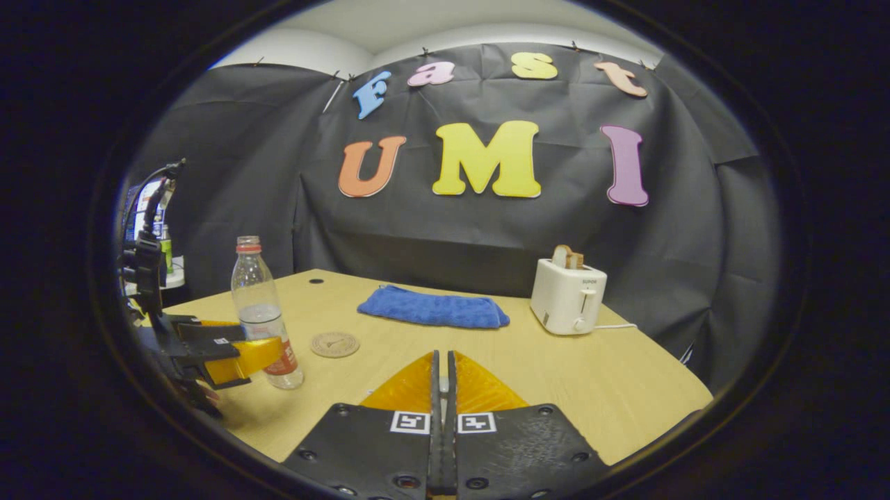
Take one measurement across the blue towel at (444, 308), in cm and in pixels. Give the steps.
Real size ≈ 35.4 cm
Edge pixels: (367, 299), (508, 317)
Apparent size = √((508 - 367)² + (317 - 299)²) = 142 px
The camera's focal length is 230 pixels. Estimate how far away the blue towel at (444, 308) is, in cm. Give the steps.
Distance = focal length × real size / apparent size = 230 × 35.4 / 142 = 57.3 cm
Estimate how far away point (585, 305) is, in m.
0.41
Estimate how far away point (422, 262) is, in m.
0.83
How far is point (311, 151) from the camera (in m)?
1.01
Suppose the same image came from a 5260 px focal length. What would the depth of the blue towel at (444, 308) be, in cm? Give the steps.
Distance = focal length × real size / apparent size = 5260 × 35.4 / 142 = 1311.3 cm
